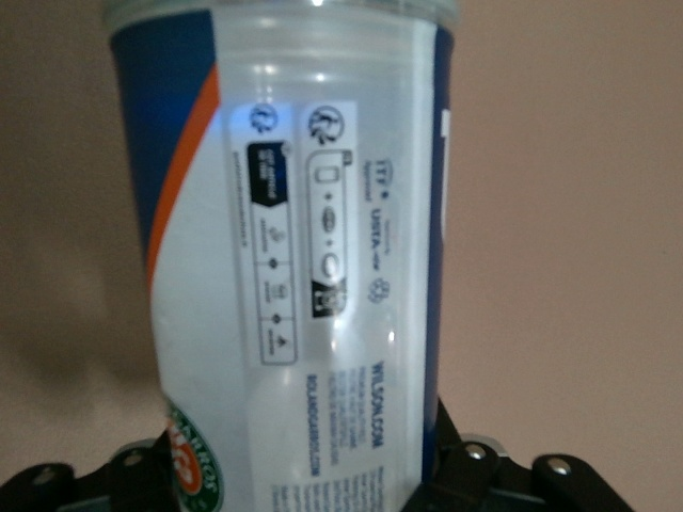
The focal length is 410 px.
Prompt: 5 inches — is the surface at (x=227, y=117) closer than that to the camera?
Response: yes

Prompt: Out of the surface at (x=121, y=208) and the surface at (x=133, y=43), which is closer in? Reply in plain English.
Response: Of the surface at (x=121, y=208) and the surface at (x=133, y=43), nearest the camera position is the surface at (x=133, y=43).

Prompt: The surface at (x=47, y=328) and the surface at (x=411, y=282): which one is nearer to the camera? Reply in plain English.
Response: Between the surface at (x=47, y=328) and the surface at (x=411, y=282), the one closer to the camera is the surface at (x=411, y=282).

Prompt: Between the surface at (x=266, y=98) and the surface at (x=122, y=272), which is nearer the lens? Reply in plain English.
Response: Weighing the surface at (x=122, y=272) against the surface at (x=266, y=98) for camera distance, the nearer is the surface at (x=266, y=98).

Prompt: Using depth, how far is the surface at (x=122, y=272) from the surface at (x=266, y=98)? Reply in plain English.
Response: Measured in 3D, the distance from the surface at (x=122, y=272) to the surface at (x=266, y=98) is 3.9 inches.

